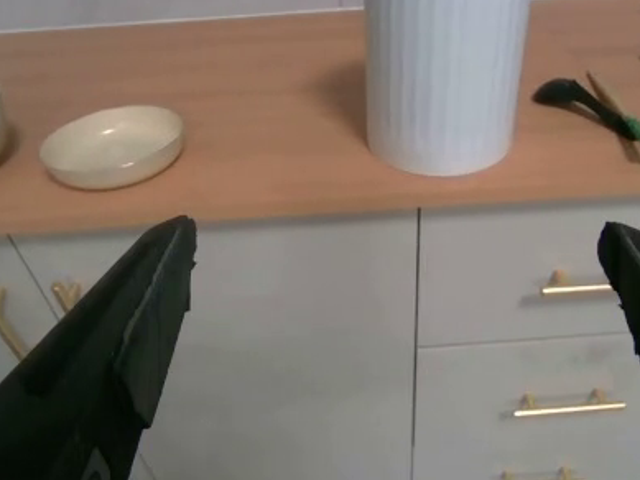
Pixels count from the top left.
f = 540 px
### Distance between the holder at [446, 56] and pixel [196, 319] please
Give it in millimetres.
It comes to 369 mm.

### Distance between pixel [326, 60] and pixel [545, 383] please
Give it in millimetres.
It comes to 516 mm.

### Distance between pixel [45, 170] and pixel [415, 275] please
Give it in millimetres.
It comes to 375 mm.

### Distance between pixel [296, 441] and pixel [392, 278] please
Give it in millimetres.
It comes to 341 mm.

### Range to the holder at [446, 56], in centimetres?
Depth: 40.8 cm.

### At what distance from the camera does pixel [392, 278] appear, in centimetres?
It's roughly 54.5 cm from the lens.

